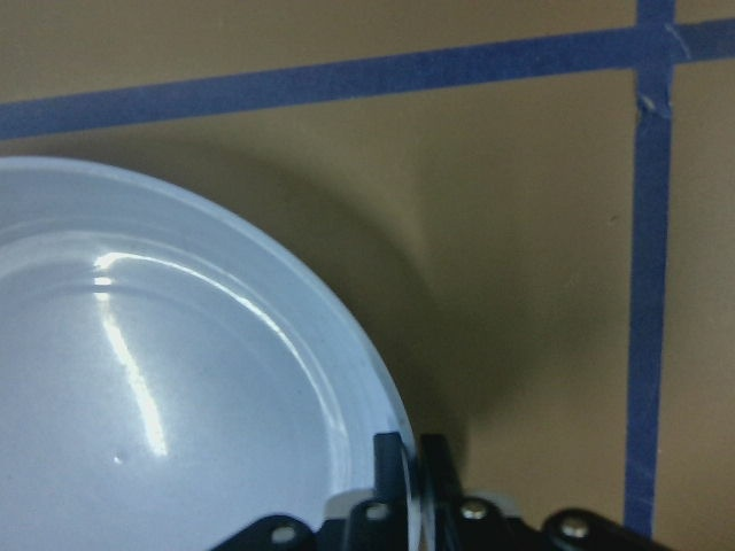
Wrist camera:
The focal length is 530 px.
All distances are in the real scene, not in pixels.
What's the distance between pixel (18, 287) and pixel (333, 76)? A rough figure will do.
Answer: Around 12 centimeters, point to point.
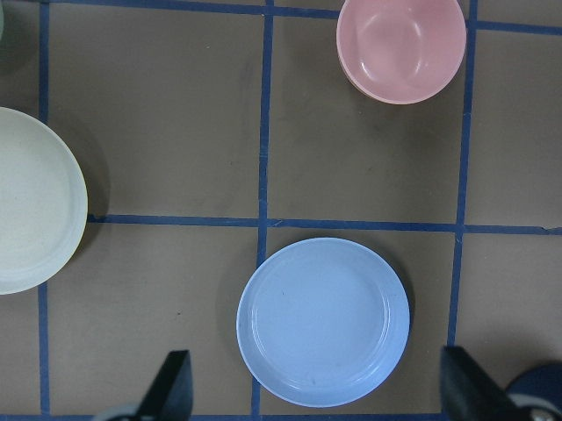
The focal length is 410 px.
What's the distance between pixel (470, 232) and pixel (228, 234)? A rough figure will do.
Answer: Around 29 centimeters, point to point.
